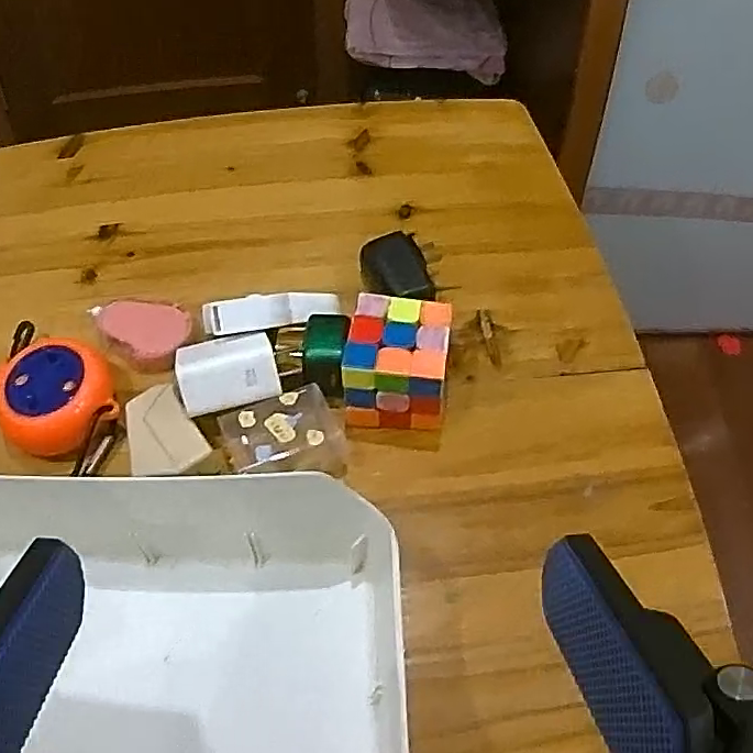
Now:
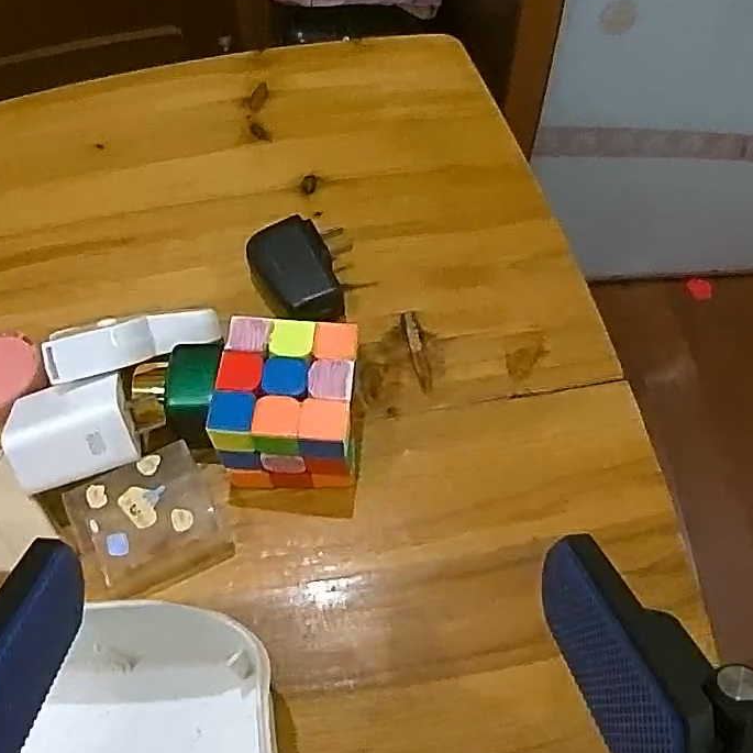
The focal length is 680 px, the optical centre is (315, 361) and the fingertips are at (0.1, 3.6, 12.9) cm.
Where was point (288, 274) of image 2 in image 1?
[394, 272]
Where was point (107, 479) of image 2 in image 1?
[255, 407]
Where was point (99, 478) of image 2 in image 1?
[249, 406]
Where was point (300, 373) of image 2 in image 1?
[411, 333]
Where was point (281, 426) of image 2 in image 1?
[398, 368]
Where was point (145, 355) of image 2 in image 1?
[285, 321]
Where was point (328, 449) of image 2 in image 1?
[430, 387]
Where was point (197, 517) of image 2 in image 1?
[326, 437]
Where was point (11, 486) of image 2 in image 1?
[173, 411]
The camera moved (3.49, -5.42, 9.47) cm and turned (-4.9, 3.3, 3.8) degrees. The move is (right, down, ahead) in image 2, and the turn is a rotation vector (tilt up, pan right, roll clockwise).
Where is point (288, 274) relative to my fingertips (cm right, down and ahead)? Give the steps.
In image 1: (394, 272)
Lens distortion: small
Corrected for the turn = (394, 272) rotated by (4.9, -3.3, -3.8) degrees = (347, 209)
Shift in y = 209 - 274 = -65 px
Pixels from centre = 209 - 361 = -152 px
Depth = (focal length · move down - pixels from centre · move ahead) / shift = (680 · (-5.42) - (-152) · 9.47) / (-65) = (-3685.6 - (-1439.44)) / (-65) = -2246.16 / (-65) = 34.6 cm
Right of the camera = (x - centre x) · depth / focal length = (288 - 315) · 34.6 / 680 = -1.4 cm
Down from the camera = (y - centre y) · depth / focal length = (274 - 361) · 34.6 / 680 = -4.4 cm
Offset = (right, down, depth) - fingertips = (-1.4, -4.4, 34.6) - (0.1, 3.6, 12.9) = (-1.5, -8.0, 21.7) cm
Is that point where the fingertips would close? no
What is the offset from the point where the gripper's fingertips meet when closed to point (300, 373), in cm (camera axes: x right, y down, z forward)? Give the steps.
In image 1: (411, 333)
Lens distortion: small
Corrected for the turn = (411, 333) rotated by (4.9, -3.3, -3.8) degrees = (368, 270)
Shift in y = 270 - 373 = -103 px
Pixels from centre = 270 - 361 = -91 px
Depth = (focal length · move down - pixels from centre · move ahead) / shift = (680 · (-5.42) - (-91) · 9.47) / (-103) = (-3685.6 - (-861.77)) / (-103) = -2823.83 / (-103) = 27.4 cm
Right of the camera = (x - centre x) · depth / focal length = (300 - 315) · 27.4 / 680 = -0.6 cm
Down from the camera = (y - centre y) · depth / focal length = (373 - 361) · 27.4 / 680 = 0.5 cm
Offset = (right, down, depth) - fingertips = (-0.6, 0.5, 27.4) - (0.1, 3.6, 12.9) = (-0.7, -3.1, 14.5) cm
Is that point where the fingertips would close? no
